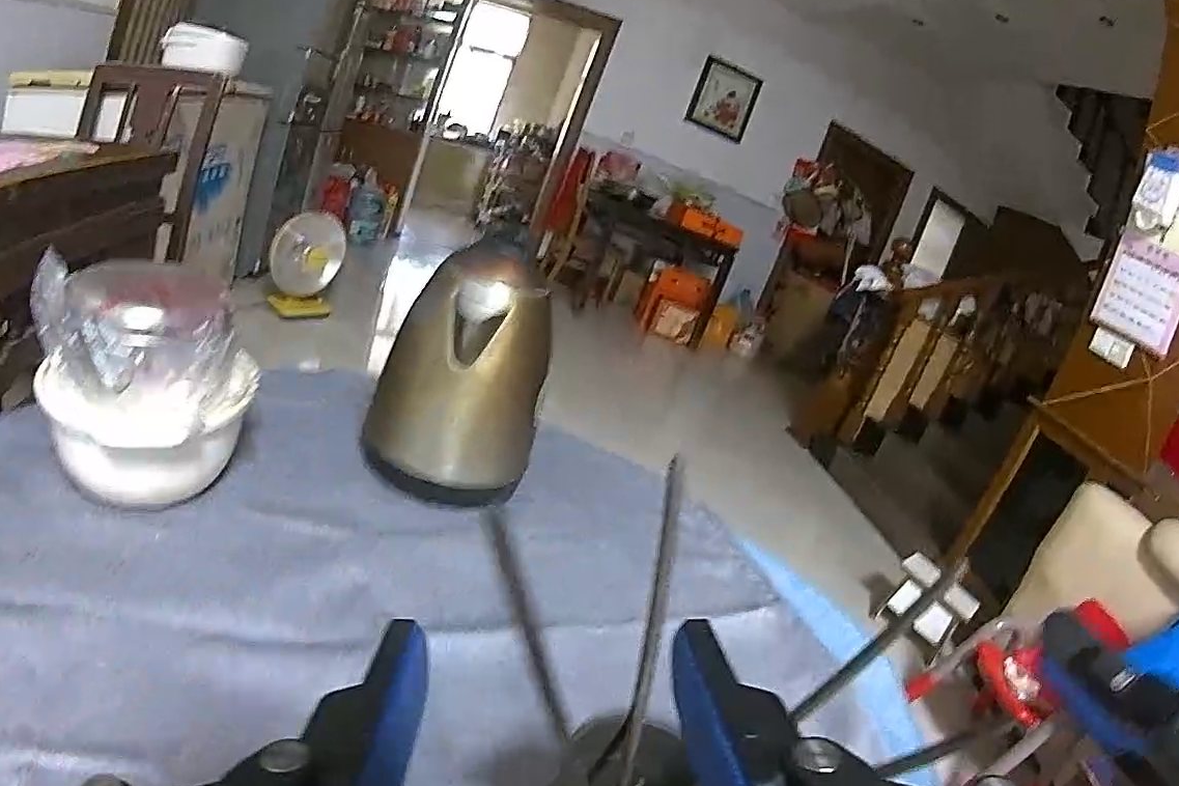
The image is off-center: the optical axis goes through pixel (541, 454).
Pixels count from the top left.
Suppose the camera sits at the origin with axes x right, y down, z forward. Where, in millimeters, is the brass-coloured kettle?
(-72, -59, 515)
